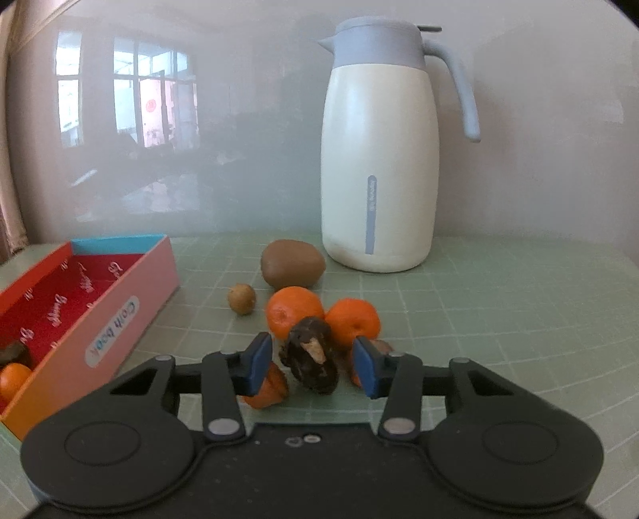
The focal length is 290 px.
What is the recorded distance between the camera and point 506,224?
0.378 m

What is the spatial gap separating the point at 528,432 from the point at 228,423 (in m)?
0.067

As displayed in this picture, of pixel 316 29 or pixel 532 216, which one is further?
pixel 532 216

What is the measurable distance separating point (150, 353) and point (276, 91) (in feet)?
1.117

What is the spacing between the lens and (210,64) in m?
0.325

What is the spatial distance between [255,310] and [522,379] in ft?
0.734

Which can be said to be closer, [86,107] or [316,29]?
[316,29]

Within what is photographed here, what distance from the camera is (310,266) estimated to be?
0.267m

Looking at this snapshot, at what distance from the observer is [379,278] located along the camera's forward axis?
11.61 inches

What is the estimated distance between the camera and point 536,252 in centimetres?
33.3

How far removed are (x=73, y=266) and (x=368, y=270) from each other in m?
0.359

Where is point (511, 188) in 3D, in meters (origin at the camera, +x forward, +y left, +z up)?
(0.354, -0.289, 0.122)

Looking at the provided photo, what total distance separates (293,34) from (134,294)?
1.181 ft

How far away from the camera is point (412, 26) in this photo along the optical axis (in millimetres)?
200

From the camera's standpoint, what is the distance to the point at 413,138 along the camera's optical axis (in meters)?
0.242

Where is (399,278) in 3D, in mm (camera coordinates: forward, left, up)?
(291, -86, -6)

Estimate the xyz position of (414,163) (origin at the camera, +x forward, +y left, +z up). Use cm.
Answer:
(25.2, -9.4, 10.0)

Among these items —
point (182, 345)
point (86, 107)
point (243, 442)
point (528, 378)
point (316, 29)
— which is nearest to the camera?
point (243, 442)

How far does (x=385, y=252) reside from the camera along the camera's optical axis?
0.286 meters

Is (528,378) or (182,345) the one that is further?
(182,345)

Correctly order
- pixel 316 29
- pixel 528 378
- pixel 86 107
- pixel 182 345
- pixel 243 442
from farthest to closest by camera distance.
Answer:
pixel 86 107
pixel 316 29
pixel 182 345
pixel 528 378
pixel 243 442

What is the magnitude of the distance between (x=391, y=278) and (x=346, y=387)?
0.470ft

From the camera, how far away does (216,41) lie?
1.008 feet
